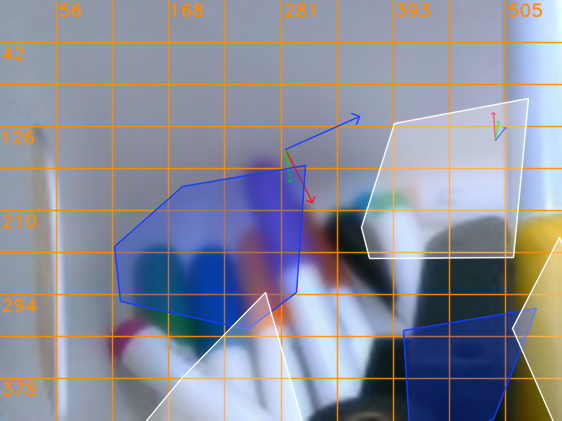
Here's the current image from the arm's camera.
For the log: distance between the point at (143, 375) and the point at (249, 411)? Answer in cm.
3.5
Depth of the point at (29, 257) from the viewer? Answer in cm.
20.2
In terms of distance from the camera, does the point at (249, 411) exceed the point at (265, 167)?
no
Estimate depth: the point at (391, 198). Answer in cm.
30.8
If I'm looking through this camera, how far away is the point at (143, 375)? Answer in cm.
28.1
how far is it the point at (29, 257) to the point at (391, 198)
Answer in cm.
14.1
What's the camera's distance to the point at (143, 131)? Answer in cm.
30.3
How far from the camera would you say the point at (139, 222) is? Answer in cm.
32.6
